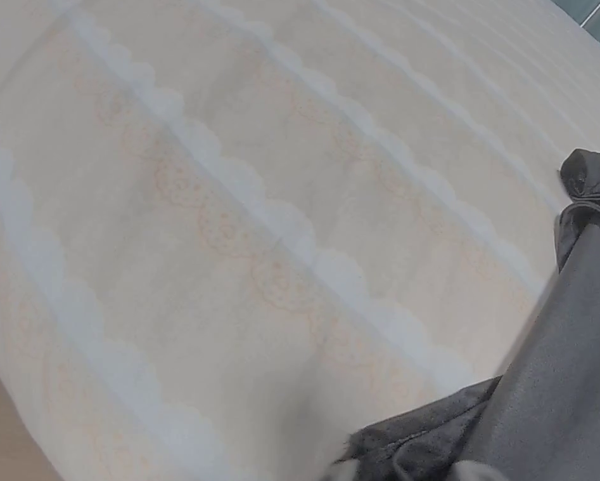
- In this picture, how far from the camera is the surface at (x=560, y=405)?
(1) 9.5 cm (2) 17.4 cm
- 1
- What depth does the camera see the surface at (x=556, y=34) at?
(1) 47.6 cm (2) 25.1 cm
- 1
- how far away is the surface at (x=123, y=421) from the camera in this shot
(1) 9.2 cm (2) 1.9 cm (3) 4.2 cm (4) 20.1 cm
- 1
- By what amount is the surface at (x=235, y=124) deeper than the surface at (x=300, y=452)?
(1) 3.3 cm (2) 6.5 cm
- 2
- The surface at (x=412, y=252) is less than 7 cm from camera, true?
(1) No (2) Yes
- 1
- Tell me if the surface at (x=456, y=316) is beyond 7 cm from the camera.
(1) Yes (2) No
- 1
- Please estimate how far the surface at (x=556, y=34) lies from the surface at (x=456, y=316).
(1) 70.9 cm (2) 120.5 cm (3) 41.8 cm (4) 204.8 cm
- 1
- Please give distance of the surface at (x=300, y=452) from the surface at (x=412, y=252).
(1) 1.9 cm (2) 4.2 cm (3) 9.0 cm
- 3
